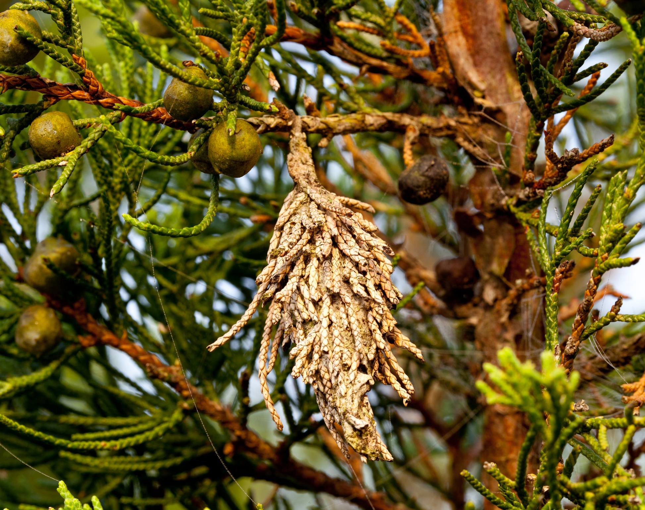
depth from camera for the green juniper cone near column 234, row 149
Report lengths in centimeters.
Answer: The green juniper cone near column 234, row 149 sits about 9.0 cm away.
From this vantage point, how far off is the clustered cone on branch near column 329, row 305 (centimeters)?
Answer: Roughly 8.9 cm from the viewpoint.
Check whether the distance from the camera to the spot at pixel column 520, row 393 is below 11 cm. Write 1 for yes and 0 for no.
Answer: 1
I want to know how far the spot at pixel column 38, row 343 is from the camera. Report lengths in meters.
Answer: Estimated at 0.120 m.
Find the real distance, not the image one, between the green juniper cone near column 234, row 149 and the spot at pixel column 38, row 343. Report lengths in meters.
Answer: It's about 0.057 m.
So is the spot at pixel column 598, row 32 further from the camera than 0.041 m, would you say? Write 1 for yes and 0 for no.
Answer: 1
